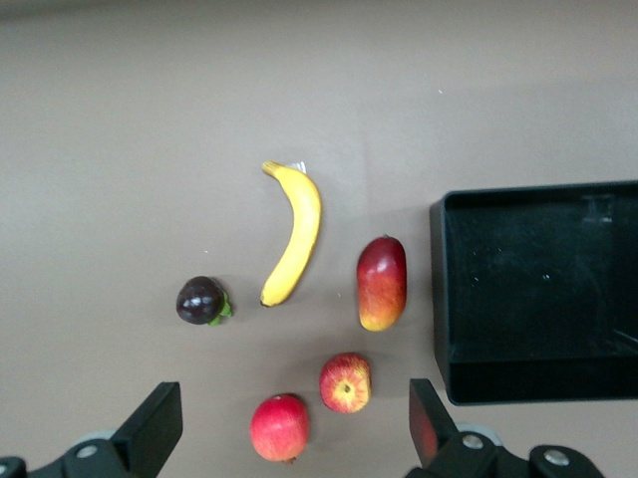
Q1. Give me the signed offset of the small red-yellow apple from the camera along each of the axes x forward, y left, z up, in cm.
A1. (47.3, -3.0, -17.0)

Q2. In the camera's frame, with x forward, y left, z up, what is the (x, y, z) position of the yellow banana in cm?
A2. (49.1, 3.4, 1.6)

